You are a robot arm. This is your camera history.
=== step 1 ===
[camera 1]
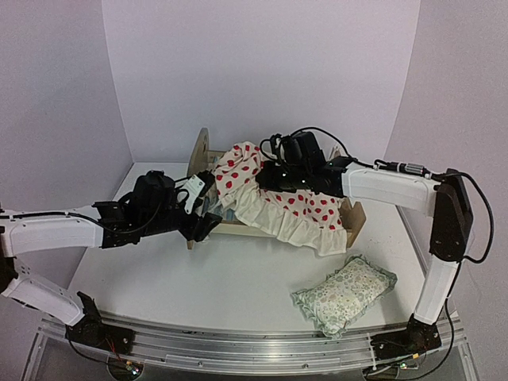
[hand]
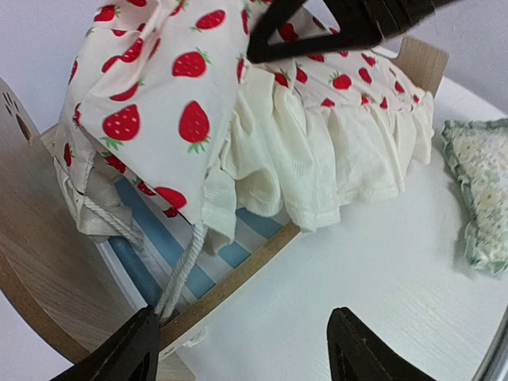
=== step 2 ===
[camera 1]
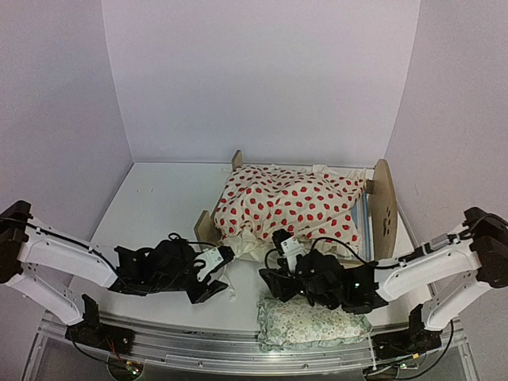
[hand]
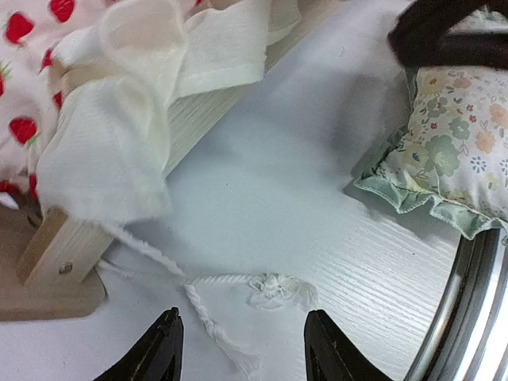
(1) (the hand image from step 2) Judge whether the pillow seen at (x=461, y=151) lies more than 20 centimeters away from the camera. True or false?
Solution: False
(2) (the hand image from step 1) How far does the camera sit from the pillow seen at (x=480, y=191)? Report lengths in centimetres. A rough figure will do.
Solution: Somewhere near 26 centimeters.
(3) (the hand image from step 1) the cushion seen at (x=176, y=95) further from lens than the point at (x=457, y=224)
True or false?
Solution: False
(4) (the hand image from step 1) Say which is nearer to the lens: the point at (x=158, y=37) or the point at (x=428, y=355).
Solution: It looks like the point at (x=158, y=37) is nearer.
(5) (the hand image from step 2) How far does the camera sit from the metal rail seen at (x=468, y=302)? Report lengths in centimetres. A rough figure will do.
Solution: 13 centimeters or so.
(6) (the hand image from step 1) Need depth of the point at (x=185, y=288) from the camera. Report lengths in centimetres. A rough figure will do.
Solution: The point at (x=185, y=288) sits about 21 centimeters away.
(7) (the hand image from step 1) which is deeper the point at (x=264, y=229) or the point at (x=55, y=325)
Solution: The point at (x=264, y=229) sits farther back.
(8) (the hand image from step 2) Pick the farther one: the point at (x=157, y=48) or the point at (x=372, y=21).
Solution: The point at (x=372, y=21) is farther.
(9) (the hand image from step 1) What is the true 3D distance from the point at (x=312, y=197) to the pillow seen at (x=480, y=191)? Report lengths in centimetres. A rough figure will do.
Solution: Around 29 centimeters, point to point.
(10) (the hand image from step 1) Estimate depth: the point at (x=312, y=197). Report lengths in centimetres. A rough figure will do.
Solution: I'd estimate 17 centimeters.
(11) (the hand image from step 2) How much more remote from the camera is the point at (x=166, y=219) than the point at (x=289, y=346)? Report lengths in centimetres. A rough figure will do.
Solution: About 4 centimeters.
